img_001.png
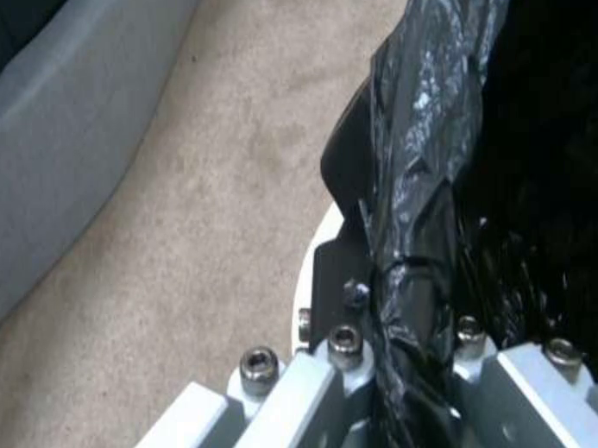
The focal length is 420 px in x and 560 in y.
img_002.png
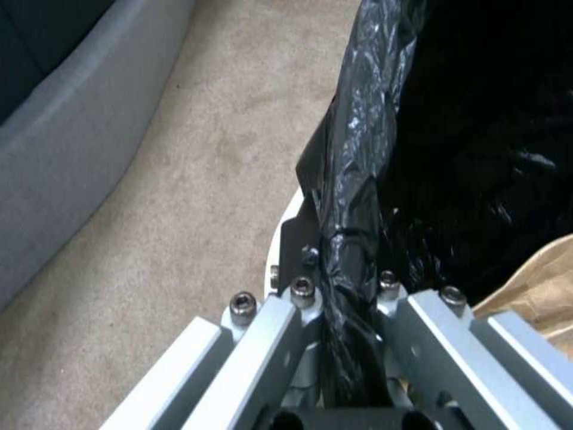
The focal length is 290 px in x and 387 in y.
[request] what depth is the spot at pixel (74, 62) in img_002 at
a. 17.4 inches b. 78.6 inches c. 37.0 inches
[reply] a. 17.4 inches
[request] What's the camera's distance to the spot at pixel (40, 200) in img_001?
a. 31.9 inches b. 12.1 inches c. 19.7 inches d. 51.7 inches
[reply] c. 19.7 inches
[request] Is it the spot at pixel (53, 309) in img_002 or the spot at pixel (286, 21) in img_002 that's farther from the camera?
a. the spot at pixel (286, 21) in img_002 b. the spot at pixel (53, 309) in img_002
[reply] a. the spot at pixel (286, 21) in img_002
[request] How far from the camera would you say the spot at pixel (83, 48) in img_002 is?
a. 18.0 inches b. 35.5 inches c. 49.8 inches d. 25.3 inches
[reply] a. 18.0 inches
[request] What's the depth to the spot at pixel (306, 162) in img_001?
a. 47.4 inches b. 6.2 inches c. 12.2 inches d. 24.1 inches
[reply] d. 24.1 inches
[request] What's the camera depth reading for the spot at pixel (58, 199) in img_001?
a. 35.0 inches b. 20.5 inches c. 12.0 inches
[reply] b. 20.5 inches
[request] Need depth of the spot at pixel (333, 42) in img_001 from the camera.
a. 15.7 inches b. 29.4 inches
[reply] b. 29.4 inches
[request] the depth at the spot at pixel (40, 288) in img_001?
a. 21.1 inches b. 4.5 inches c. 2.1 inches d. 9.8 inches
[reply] a. 21.1 inches
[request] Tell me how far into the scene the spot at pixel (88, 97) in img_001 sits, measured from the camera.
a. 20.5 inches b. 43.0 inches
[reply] a. 20.5 inches
